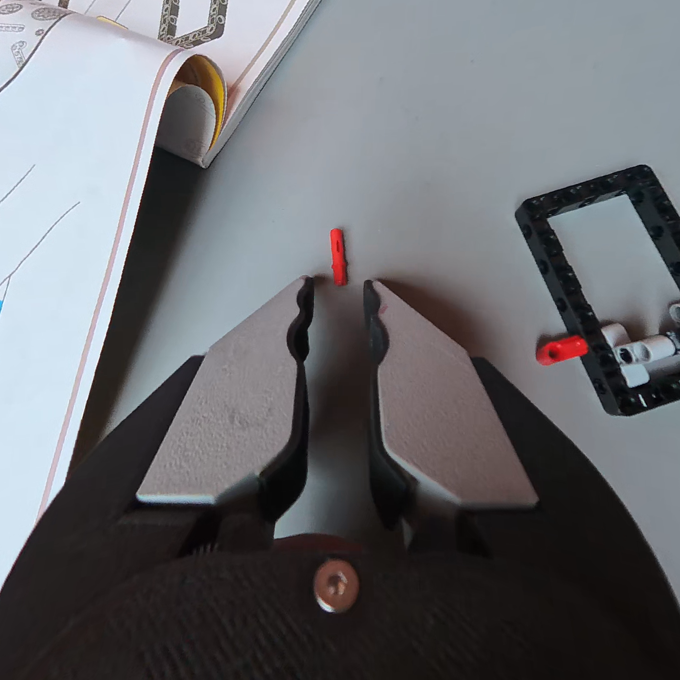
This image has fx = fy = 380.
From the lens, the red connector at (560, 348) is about 0.140 m away.
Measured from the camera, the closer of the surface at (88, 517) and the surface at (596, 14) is the surface at (88, 517).
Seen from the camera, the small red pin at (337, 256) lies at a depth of 0.152 m.
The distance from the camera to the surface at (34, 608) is 0.053 m.
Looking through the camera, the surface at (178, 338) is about 0.153 m away.
